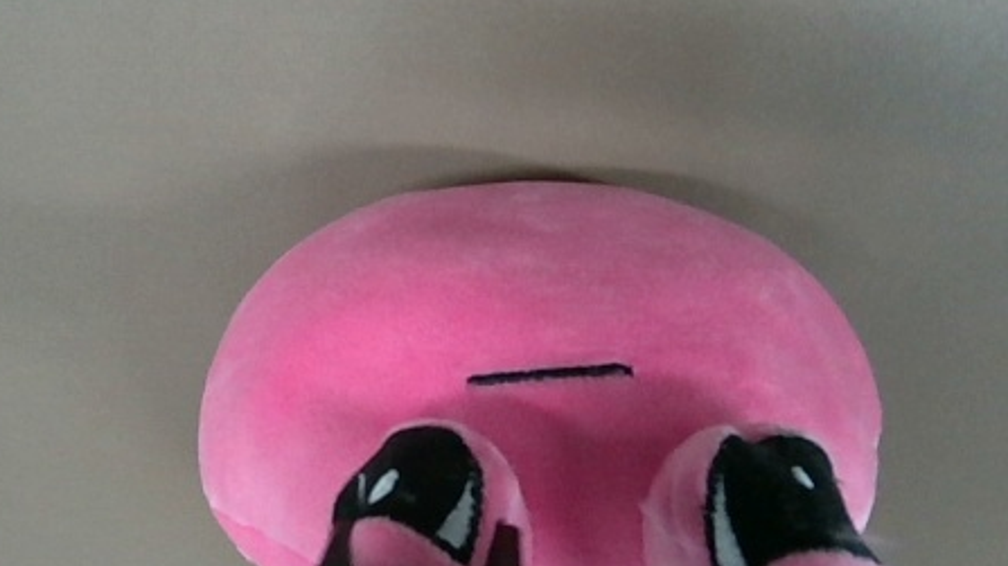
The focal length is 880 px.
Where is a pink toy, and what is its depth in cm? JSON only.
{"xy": [594, 368], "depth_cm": 19.4}
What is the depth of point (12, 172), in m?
0.299
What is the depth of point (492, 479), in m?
0.158
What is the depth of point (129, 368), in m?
0.326
